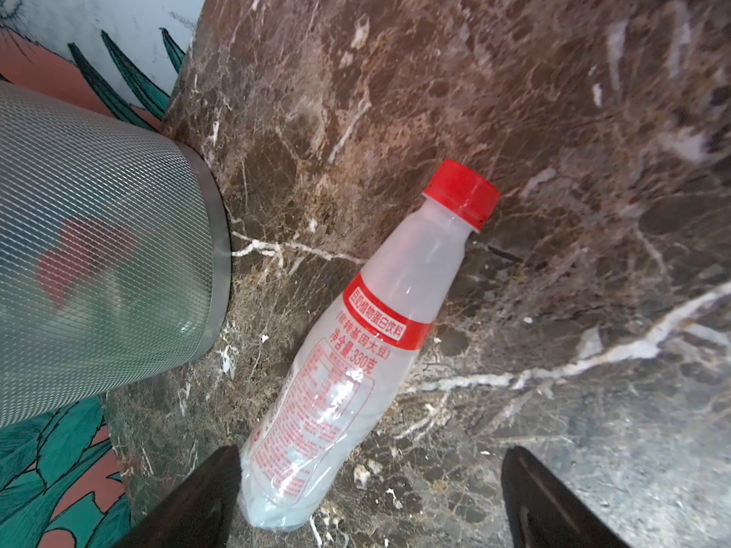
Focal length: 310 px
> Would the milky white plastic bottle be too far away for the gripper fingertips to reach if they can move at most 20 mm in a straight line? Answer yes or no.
Yes
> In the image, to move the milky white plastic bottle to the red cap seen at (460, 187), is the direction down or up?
up
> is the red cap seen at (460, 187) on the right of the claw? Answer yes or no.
Yes
